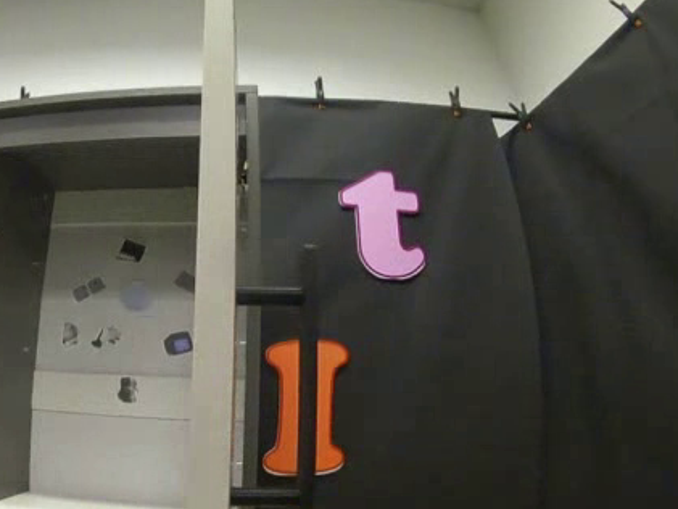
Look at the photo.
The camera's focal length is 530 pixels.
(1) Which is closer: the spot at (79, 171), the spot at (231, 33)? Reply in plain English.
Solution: In the comparison between the spot at (79, 171) and the spot at (231, 33), the closer to the camera is the spot at (231, 33).
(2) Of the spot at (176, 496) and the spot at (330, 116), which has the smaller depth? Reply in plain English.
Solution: Between the spot at (176, 496) and the spot at (330, 116), the lens is nearest to the spot at (176, 496).
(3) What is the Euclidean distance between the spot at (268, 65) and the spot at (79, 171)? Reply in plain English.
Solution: Measured in 3D, the distance from the spot at (268, 65) to the spot at (79, 171) is 136.7 centimeters.
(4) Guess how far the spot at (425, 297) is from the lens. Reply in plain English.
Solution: From the viewpoint of this photo, the spot at (425, 297) is 107.9 centimeters away.
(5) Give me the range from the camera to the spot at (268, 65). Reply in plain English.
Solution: The distance from the camera to the spot at (268, 65) is 189.4 centimeters.
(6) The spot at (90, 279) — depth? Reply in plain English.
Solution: The spot at (90, 279) appears at a camera distance of 79.4 centimeters.
